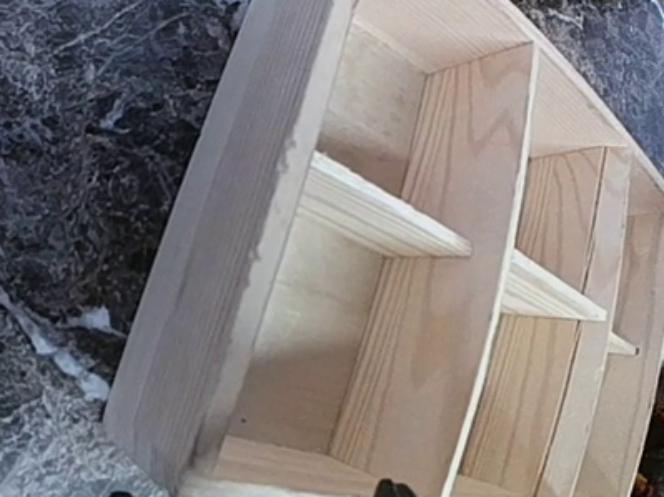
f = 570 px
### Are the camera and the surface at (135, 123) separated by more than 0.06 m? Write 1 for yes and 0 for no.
1

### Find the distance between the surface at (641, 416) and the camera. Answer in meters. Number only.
0.230

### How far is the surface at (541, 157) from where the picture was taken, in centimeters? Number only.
24.3

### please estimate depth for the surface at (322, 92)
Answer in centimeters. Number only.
12.0

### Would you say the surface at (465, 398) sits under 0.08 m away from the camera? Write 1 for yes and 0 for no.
0

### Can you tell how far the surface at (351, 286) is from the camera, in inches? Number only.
7.4

